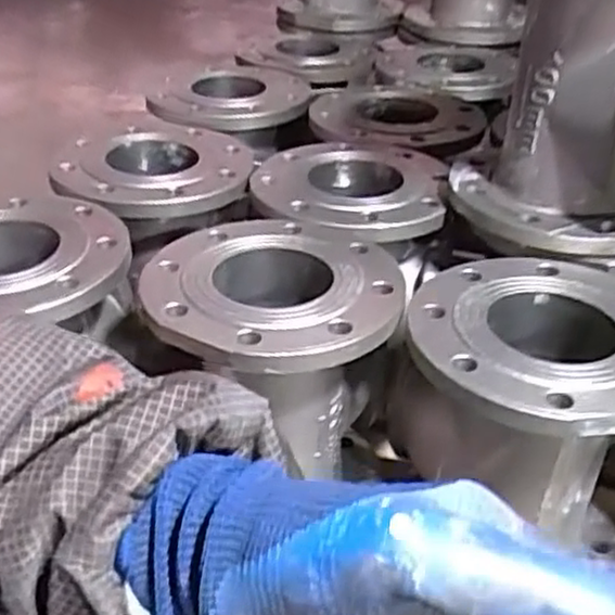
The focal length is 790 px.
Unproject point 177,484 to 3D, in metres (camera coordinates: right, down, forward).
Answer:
(-0.040, 0.055, 0.241)

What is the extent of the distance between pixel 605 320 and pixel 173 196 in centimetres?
41.3

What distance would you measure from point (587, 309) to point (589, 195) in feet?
0.36

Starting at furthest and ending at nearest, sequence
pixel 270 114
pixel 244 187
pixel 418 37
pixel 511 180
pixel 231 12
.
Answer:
pixel 231 12 → pixel 418 37 → pixel 270 114 → pixel 244 187 → pixel 511 180

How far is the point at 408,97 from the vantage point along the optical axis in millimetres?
1034

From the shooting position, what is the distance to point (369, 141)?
35.73 inches

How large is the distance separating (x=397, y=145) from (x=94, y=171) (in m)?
0.33

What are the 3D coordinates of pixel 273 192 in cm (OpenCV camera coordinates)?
(-3.4, -11.4, 80.2)

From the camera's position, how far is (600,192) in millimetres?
679

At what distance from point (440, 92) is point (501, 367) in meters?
0.60

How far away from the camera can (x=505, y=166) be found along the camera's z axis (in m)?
0.73

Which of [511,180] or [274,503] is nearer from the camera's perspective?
[274,503]

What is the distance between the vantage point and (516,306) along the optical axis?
0.65 m

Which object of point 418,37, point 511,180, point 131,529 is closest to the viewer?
point 131,529

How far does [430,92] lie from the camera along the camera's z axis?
105.9cm

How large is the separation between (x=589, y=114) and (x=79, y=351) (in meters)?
0.49

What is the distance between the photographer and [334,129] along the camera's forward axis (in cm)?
93.1

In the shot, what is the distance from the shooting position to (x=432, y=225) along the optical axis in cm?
75.5

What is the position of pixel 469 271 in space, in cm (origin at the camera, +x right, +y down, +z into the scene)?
(13.4, -2.9, 65.9)

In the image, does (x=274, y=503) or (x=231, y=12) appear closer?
(x=274, y=503)

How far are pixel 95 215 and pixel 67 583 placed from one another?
559 mm

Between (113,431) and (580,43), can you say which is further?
(580,43)

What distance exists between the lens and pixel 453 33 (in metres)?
1.21
